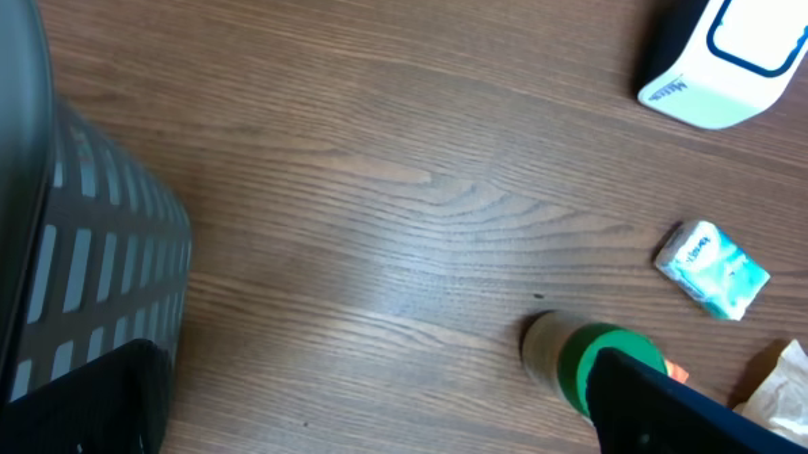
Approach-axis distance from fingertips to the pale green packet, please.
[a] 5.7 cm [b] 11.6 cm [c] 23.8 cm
[c]
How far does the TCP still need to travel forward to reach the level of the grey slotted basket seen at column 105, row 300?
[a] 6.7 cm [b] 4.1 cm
[a]
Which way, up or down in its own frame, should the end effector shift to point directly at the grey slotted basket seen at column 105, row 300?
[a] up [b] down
[b]
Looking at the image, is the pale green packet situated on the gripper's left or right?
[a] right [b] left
[a]
